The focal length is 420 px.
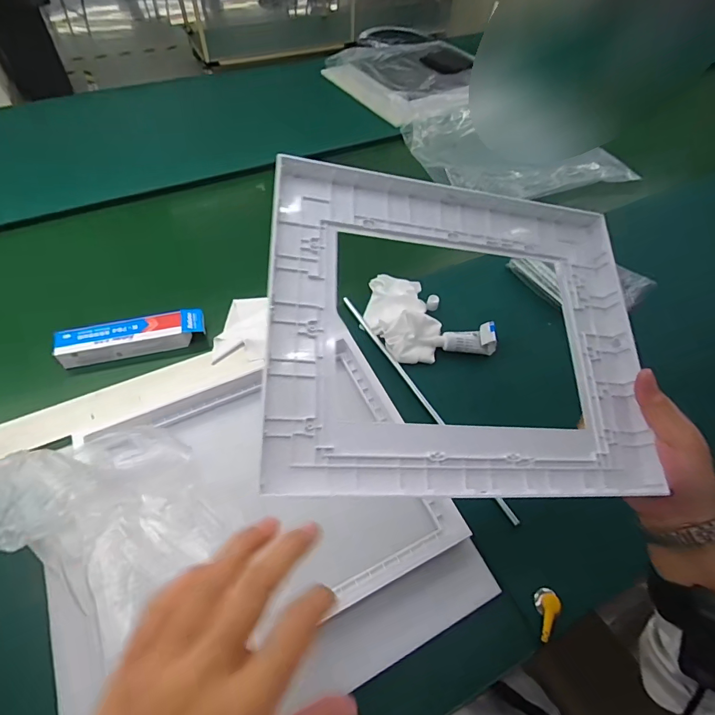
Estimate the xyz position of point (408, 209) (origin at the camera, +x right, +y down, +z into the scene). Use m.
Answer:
(0.043, -0.126, 0.356)

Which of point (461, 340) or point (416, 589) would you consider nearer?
point (416, 589)

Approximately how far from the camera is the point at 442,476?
28.3cm

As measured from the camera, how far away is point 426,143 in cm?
87.8

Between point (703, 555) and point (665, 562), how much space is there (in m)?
0.030

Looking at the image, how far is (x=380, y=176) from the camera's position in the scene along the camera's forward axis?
1.154 ft

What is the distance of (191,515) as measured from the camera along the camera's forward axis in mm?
402

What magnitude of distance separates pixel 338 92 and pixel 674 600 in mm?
1088

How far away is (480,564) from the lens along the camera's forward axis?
408 millimetres

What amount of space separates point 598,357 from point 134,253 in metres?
0.810

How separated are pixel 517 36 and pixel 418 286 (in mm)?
1420

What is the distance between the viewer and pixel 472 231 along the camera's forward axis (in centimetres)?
36.9

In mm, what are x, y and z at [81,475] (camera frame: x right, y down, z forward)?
(-228, 97, 345)

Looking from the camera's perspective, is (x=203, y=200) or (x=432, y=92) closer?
(x=203, y=200)

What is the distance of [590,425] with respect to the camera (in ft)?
1.084

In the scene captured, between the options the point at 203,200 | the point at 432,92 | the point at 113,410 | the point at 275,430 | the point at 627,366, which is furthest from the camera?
the point at 432,92

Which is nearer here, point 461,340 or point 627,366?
point 627,366

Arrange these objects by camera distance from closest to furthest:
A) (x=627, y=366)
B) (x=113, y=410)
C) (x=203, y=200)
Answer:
(x=627, y=366), (x=113, y=410), (x=203, y=200)

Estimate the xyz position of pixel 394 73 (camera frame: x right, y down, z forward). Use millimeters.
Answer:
(84, -646, 949)

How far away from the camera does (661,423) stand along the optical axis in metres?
0.314

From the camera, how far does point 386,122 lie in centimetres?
89.9

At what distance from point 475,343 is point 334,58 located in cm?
91.9

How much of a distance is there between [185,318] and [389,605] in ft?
1.371
